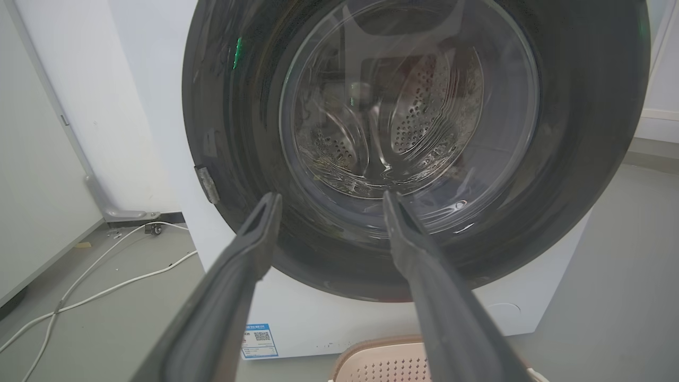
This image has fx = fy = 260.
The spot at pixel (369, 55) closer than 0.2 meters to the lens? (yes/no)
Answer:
no
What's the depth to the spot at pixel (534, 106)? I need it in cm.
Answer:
About 29.3 centimeters from the camera.
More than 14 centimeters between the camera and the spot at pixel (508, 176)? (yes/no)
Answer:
yes
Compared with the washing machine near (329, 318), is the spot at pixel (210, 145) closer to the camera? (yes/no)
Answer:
yes
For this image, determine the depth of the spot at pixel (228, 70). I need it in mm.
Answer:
The spot at pixel (228, 70) sits about 261 millimeters away.
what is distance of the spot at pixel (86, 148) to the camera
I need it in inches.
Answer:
The spot at pixel (86, 148) sits about 36.4 inches away.
